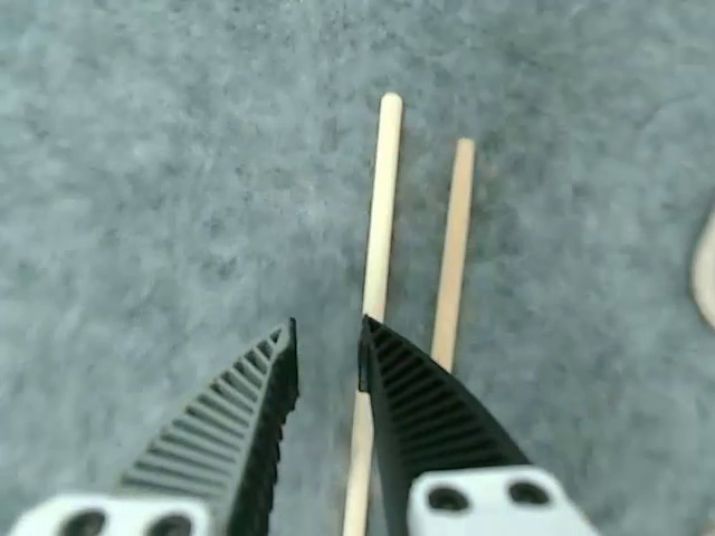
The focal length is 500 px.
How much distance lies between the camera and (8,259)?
12.5 cm

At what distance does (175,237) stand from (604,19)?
138mm

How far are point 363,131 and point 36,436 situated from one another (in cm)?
11.5

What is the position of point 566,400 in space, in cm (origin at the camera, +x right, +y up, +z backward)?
(6.1, -3.8, -14.7)

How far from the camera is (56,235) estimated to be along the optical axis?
0.127 metres

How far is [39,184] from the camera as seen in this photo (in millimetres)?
127

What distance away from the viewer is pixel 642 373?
0.491 feet

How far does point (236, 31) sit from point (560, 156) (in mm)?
97

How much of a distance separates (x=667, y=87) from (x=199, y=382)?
15.9 centimetres

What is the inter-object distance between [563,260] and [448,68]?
6.4cm

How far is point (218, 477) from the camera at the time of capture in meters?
0.080

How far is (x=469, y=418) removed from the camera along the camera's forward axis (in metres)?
0.094

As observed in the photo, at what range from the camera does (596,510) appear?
14.7 centimetres

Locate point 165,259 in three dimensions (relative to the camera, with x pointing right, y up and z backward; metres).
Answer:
(-0.049, 0.003, -0.130)

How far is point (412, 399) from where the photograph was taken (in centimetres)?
10.1

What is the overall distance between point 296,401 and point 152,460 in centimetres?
5.5

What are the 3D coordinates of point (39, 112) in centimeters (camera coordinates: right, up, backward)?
(-8.0, 4.0, -12.7)

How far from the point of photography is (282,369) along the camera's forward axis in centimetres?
11.2
